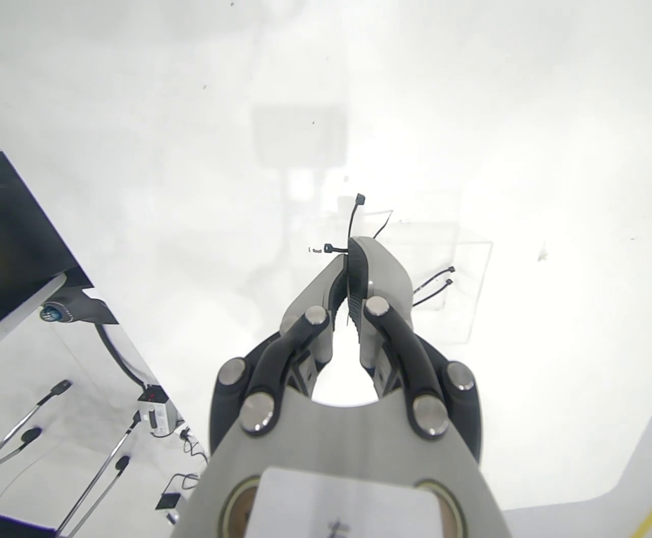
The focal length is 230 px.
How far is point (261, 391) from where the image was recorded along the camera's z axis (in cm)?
6.1

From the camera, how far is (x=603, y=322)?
0.241 metres

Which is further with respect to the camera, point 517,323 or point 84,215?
point 517,323

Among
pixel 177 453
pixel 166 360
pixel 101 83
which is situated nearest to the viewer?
pixel 101 83

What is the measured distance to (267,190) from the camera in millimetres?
183

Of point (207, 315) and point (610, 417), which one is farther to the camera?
point (610, 417)

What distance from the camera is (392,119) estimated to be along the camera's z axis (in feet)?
0.544

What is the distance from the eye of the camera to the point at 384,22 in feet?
0.477

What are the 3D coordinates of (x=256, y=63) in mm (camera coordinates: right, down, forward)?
(-59, -125, 151)

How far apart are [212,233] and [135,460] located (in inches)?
87.39

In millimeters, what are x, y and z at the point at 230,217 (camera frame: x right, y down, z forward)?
(-97, -29, 191)

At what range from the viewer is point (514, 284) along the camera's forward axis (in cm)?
22.3

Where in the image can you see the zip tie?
(360, 199)

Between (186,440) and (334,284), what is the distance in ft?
6.299

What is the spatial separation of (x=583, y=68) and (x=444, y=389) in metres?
0.236

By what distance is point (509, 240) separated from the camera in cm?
20.5

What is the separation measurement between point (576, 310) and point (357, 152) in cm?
27.4

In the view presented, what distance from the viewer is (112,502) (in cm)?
166.1
